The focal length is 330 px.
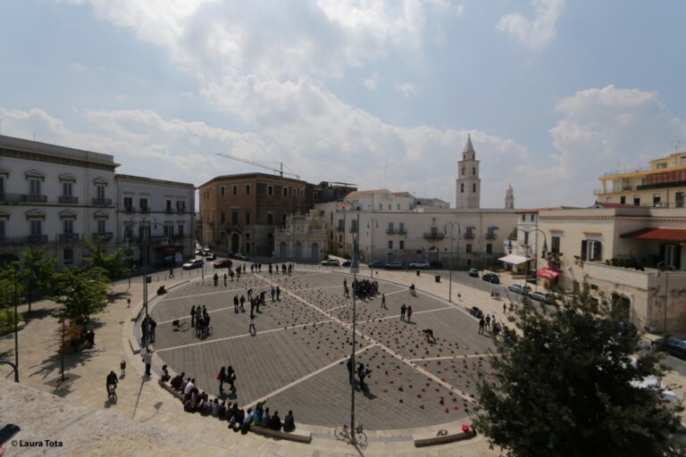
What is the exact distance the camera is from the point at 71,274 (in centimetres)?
1975

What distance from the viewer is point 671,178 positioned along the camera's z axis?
4012 centimetres

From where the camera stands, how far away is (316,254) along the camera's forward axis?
5244 cm

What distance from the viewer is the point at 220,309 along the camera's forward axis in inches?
1032

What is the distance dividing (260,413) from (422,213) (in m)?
42.0

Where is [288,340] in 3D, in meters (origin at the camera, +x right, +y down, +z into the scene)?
(-3.25, 6.75, 20.00)

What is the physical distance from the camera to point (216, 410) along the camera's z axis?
12508mm

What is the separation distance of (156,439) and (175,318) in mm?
19854

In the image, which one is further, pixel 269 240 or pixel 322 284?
pixel 269 240

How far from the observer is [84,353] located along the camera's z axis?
57.4ft

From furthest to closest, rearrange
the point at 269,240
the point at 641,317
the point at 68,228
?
the point at 269,240
the point at 68,228
the point at 641,317

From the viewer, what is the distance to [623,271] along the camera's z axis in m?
24.0

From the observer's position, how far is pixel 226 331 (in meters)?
21.4

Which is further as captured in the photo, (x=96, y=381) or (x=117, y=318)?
(x=117, y=318)

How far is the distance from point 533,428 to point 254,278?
33922mm

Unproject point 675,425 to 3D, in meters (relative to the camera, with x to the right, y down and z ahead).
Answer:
(7.46, 4.42, 7.45)

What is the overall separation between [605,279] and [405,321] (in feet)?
53.2

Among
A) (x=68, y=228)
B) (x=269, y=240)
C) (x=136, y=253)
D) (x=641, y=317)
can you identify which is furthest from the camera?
(x=269, y=240)

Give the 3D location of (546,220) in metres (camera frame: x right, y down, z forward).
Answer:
(21.92, -0.92, 35.84)

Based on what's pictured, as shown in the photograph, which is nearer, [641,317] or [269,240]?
[641,317]

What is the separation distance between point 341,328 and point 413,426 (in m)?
10.2

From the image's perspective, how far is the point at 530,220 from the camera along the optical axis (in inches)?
1617

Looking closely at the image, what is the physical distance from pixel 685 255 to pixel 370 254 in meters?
33.8
